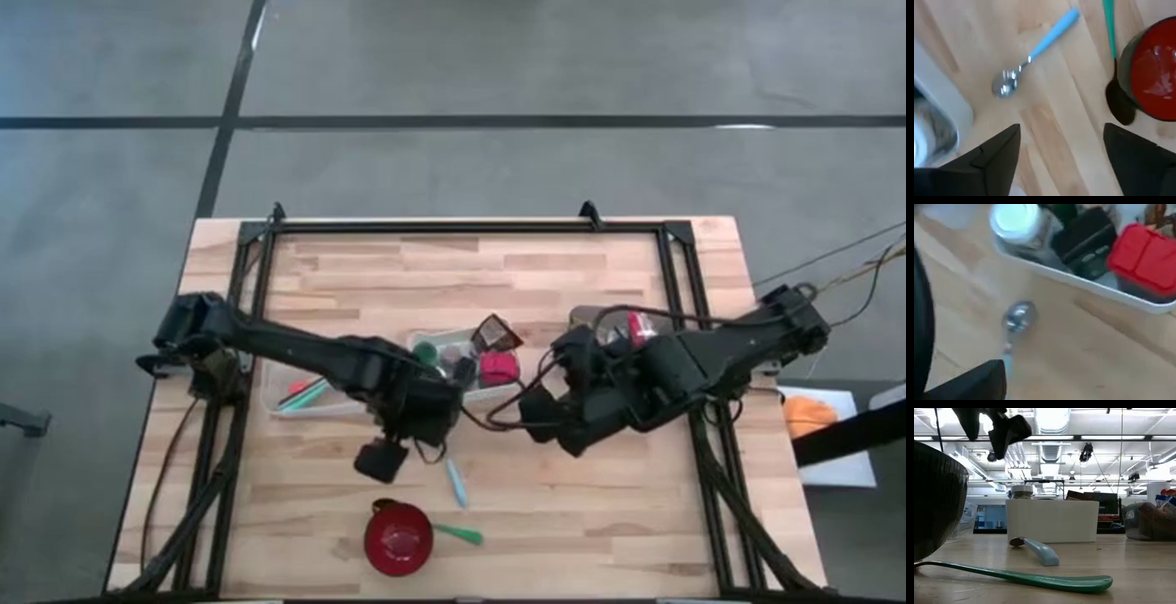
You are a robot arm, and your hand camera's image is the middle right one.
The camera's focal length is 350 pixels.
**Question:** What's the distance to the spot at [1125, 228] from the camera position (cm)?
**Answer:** about 30.0 centimetres

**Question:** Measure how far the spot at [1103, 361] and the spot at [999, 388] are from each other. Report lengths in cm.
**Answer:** about 27.9 centimetres

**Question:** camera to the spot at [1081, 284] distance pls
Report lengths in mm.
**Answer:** about 347 millimetres

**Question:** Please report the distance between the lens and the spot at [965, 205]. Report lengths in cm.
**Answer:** about 47.4 centimetres

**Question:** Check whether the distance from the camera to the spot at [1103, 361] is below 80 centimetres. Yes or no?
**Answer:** yes

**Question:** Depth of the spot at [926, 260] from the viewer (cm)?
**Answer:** about 47.5 centimetres

